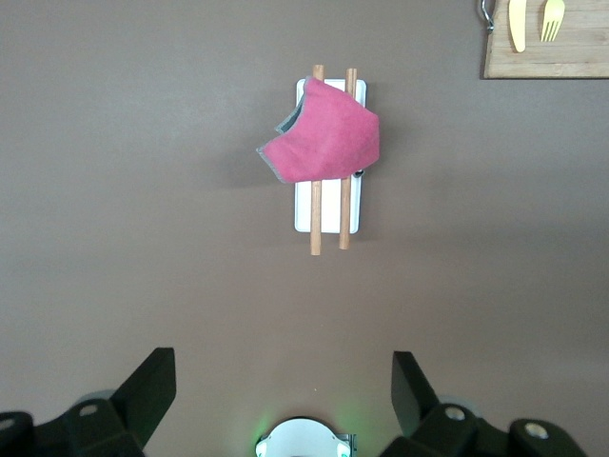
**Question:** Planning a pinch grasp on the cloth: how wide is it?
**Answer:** roughly 11.6 centimetres

